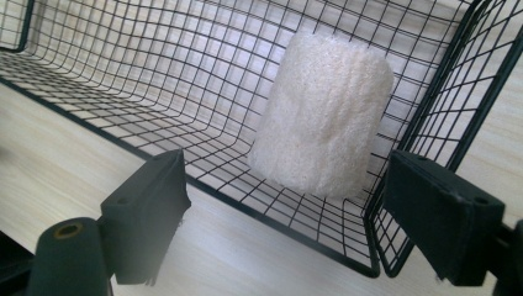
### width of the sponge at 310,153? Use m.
About 0.057m.

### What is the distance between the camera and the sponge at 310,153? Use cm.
Around 12.8cm.

